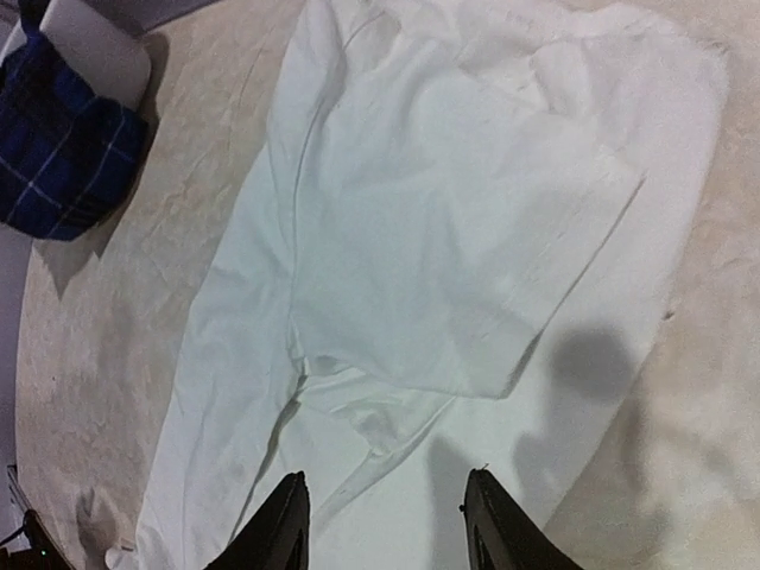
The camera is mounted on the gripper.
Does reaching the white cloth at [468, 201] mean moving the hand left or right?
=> Right
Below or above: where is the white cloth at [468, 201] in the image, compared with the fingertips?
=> Above
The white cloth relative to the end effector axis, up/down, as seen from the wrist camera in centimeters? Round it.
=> Up 4cm
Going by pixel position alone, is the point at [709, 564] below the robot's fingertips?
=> Yes
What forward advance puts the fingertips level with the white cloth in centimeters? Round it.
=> About 13cm
